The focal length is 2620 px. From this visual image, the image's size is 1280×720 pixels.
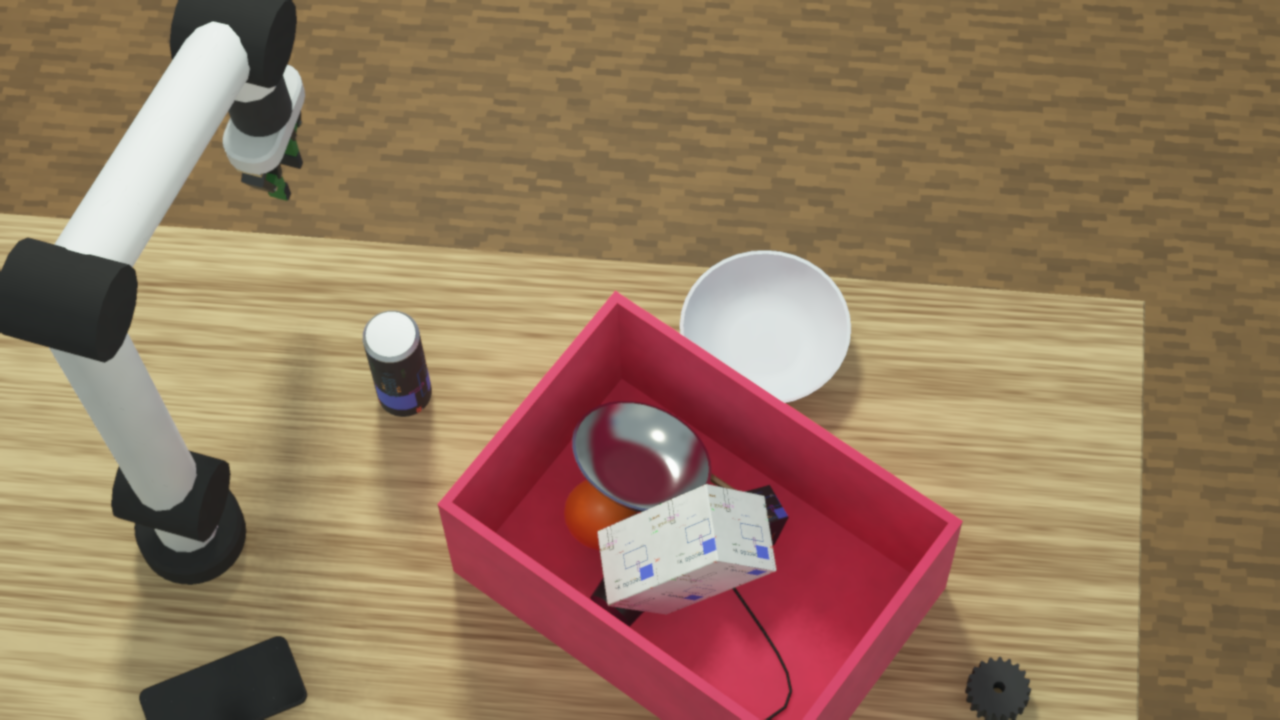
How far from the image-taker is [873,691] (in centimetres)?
240.2

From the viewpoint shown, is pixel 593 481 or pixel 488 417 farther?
pixel 488 417

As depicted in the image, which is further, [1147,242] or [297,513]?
[1147,242]

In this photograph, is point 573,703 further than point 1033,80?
No

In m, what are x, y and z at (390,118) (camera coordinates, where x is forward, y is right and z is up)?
(3.588, -0.341, 0.330)

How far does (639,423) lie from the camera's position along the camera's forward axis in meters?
2.433

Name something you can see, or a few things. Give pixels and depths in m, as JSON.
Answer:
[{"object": "bowl", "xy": [770, 321], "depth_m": 2.558}, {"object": "box", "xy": [686, 550], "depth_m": 2.228}]

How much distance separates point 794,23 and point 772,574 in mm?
1369

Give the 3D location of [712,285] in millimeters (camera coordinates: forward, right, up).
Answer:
(2549, 70, 72)

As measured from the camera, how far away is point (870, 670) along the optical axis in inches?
91.73

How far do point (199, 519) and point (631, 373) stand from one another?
44.0 cm

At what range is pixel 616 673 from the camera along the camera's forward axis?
7.765 feet

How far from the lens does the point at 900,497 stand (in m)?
2.314

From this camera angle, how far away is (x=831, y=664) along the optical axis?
241.0cm

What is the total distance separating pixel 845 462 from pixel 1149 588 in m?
1.070

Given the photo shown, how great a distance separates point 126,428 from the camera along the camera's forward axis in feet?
7.079

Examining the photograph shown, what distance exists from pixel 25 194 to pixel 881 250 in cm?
115.7

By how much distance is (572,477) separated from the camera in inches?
98.17
